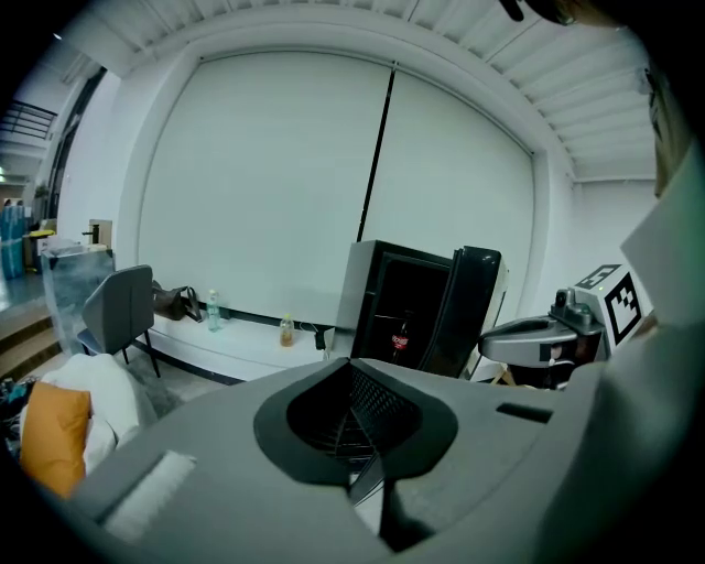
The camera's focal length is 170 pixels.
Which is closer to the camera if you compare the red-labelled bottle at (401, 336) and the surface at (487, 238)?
The red-labelled bottle at (401, 336)
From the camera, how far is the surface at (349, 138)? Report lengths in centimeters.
84.1 cm
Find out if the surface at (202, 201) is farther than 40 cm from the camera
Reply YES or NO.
YES
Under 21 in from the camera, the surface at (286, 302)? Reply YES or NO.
NO
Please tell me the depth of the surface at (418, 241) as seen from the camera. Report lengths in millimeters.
1041 mm
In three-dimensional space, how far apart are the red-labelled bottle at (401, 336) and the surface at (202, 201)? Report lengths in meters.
1.325 m
